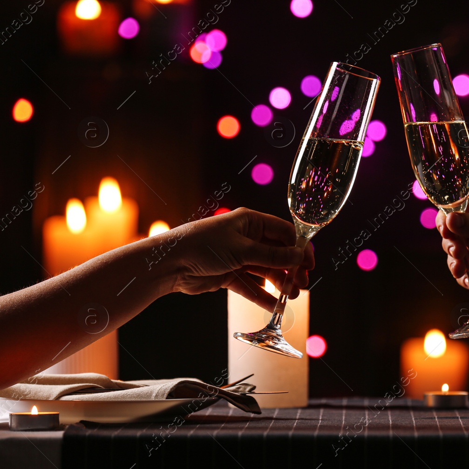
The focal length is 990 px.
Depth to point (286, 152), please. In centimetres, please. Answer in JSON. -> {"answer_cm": 116.0}
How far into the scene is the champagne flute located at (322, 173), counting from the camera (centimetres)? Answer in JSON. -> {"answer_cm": 75.0}
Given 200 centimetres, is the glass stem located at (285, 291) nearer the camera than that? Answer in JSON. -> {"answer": true}
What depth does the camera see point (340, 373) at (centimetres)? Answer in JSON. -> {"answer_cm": 114.8}
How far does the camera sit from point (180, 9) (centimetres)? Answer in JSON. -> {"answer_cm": 115.3}
